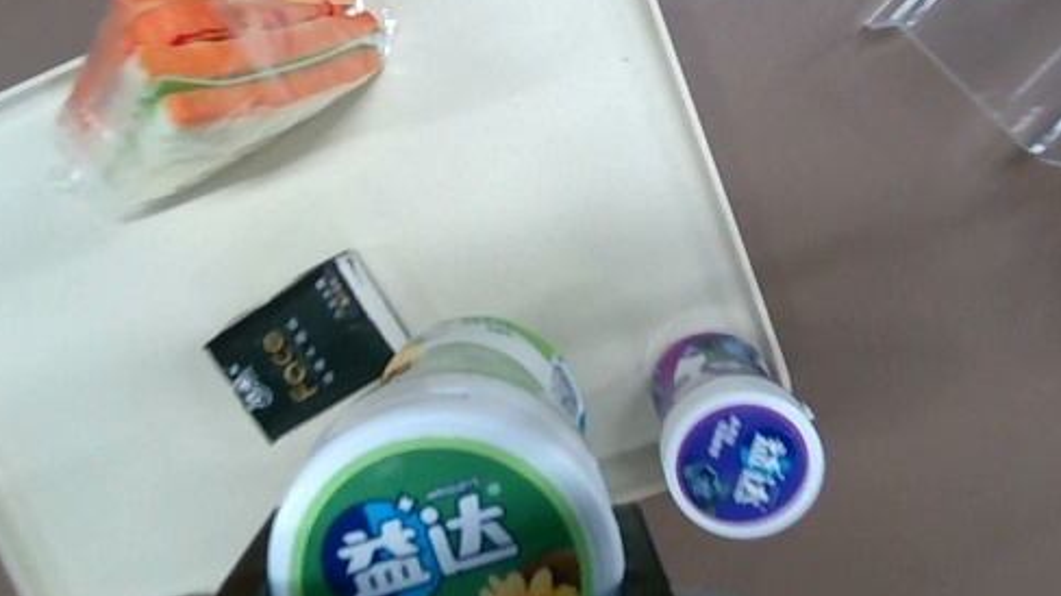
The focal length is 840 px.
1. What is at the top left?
It looks like a sandwich, or a model of one, in clear wrapping.
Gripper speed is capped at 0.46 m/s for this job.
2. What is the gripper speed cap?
0.46 m/s
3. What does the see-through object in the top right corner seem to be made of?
Clear plastic
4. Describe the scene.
A pale tray sits on a brownish surface, seen from above. Near it are a wrapped sandwich-like item, a small black box and two white-lidded containers with round labels, one green and one purple. Part of a transparent object shows at the edge of the view.
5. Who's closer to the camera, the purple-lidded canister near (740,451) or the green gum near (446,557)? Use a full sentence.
Checking the purple-lidded canister near (740,451) against the green gum near (446,557), the one with less depth is the green gum.
